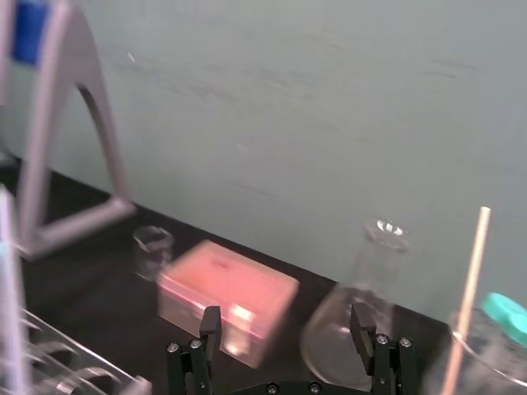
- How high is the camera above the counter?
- roughly 26.3cm
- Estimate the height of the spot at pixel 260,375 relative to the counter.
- roughly 0.0cm
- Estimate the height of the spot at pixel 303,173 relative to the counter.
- roughly 4.5cm
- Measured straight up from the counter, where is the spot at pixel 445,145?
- roughly 17.3cm
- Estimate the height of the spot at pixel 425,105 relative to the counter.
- roughly 22.8cm
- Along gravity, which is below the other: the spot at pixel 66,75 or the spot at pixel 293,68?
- the spot at pixel 66,75
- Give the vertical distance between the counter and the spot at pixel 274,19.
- roughly 32.1cm
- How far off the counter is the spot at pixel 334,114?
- roughly 17.8cm
